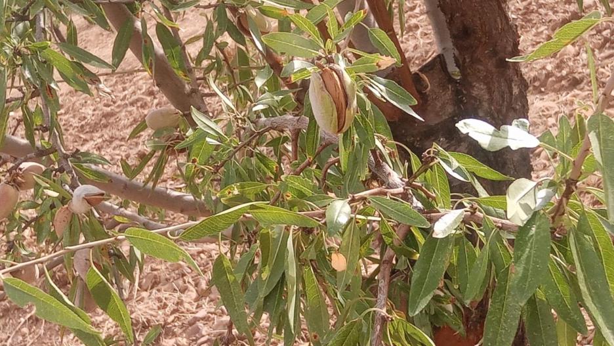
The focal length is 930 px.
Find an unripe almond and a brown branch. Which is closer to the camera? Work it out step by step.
Unripe almond: at (332, 98), depth ≈ 51.0 cm
Brown branch: at (161, 62), depth ≈ 83.4 cm
Comparison: 51.0 < 83.4
Closer: unripe almond
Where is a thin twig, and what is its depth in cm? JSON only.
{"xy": [240, 148], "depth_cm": 64.5}
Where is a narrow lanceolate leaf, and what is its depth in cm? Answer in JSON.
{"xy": [44, 304], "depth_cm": 47.9}
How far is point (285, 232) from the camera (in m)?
0.521
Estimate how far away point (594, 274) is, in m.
0.455
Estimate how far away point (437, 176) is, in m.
0.566
